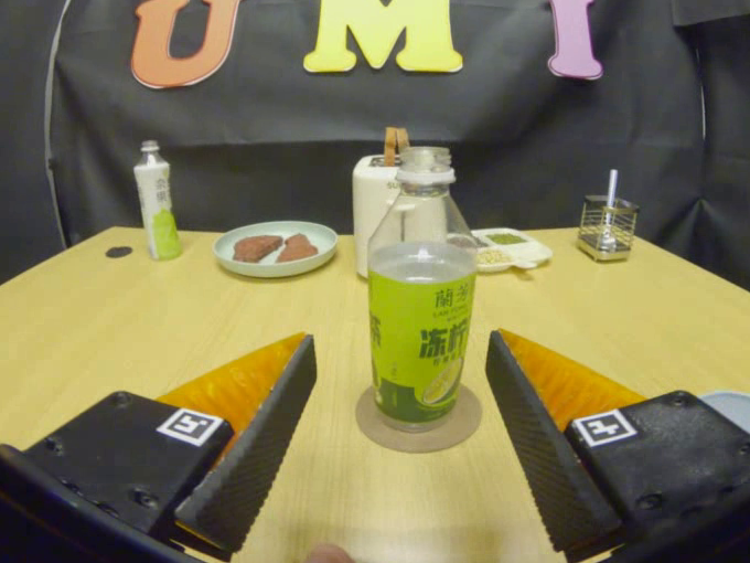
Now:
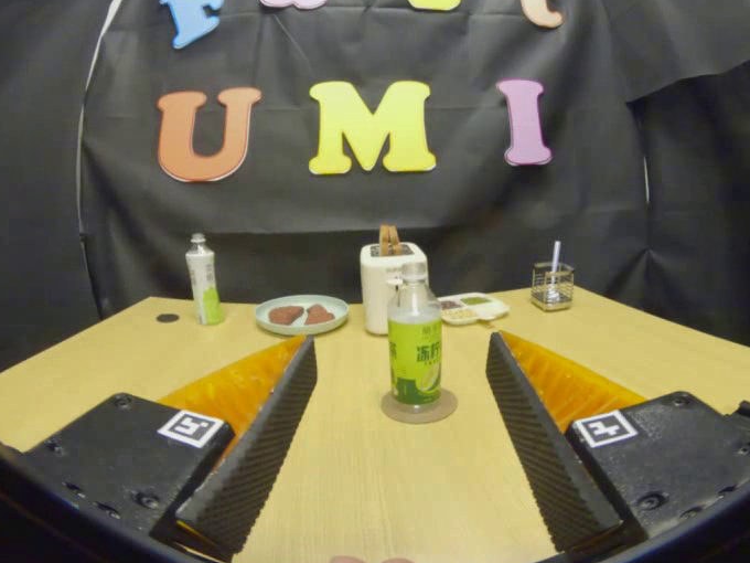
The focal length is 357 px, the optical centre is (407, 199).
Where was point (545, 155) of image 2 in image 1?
[595, 69]
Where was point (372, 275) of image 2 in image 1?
[367, 192]
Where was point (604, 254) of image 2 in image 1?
[656, 197]
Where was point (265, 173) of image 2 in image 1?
[250, 73]
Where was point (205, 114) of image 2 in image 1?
[187, 15]
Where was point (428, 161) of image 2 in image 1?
[453, 61]
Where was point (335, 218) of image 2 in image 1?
[333, 125]
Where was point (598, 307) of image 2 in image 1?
[661, 262]
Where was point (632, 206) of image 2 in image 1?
[688, 145]
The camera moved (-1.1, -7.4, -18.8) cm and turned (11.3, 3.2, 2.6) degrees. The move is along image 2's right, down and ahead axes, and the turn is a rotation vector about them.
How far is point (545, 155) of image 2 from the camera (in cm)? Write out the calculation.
Same point in image 1: (595, 69)
Lens distortion: too large to triangulate
Estimated depth ≈ 98.0 cm
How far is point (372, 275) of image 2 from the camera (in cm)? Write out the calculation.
Same point in image 1: (367, 192)
Lens distortion: too large to triangulate
Estimated depth ≈ 60.4 cm
